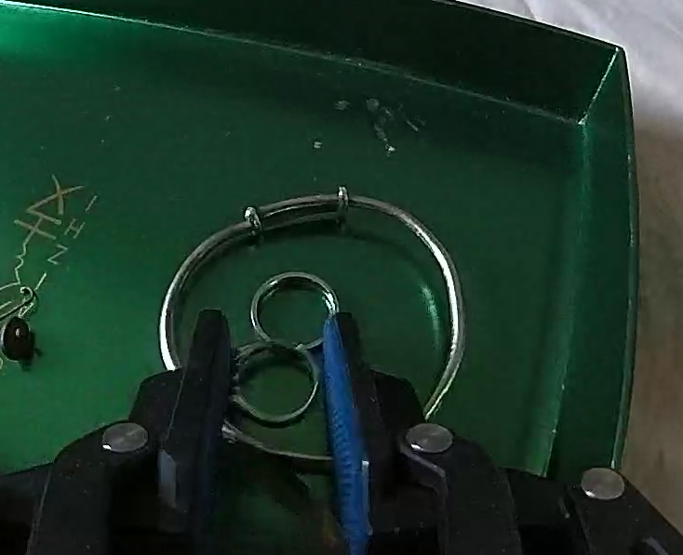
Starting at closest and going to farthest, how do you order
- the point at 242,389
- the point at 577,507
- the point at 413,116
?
the point at 577,507 → the point at 242,389 → the point at 413,116

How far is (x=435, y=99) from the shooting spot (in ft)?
0.57

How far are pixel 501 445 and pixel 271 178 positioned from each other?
0.306ft

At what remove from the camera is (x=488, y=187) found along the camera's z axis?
0.523ft

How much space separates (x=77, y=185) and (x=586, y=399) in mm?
145

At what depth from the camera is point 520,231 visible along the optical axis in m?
0.15

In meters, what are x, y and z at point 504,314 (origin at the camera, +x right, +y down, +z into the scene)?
(0.041, 0.010, 0.141)

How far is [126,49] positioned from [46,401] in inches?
5.02

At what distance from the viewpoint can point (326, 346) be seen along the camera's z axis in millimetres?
114

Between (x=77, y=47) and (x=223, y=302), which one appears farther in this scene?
(x=77, y=47)

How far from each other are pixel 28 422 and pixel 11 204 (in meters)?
0.07

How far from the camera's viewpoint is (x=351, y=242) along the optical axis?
0.482ft

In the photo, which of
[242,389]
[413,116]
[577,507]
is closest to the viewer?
[577,507]

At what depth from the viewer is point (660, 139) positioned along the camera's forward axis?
0.17 metres

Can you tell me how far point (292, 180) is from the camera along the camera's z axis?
15.7 cm

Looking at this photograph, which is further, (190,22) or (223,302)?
(190,22)

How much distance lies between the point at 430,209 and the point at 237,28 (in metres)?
0.09

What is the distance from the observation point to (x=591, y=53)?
151 millimetres

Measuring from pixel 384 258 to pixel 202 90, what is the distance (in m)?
0.08

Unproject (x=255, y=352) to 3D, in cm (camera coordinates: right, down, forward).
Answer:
(-1.9, 1.8, 13.1)

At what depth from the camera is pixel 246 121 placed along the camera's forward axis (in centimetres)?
16.7

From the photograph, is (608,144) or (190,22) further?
(190,22)

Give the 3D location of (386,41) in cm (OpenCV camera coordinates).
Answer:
(1.5, -7.4, 17.0)
